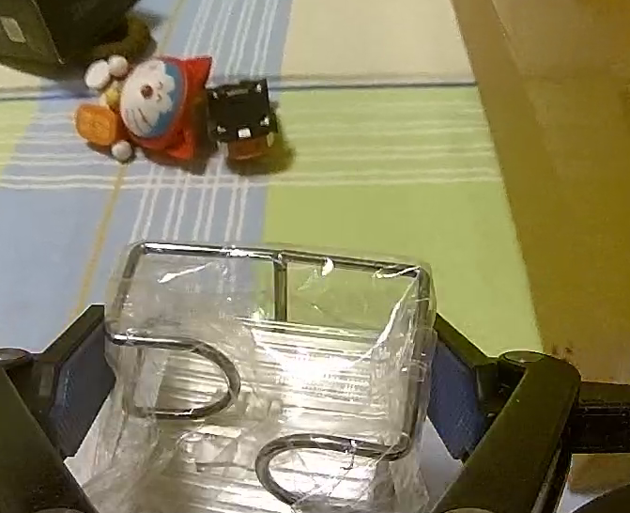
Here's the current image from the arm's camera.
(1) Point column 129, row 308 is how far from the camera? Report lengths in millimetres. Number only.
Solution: 131
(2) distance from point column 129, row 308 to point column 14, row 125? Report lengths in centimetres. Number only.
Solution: 27.5
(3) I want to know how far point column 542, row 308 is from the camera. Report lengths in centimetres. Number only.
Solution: 25.2
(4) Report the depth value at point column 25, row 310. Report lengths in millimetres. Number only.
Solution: 281
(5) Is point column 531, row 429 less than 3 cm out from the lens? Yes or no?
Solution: no
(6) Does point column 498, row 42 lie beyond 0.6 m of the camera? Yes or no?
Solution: no
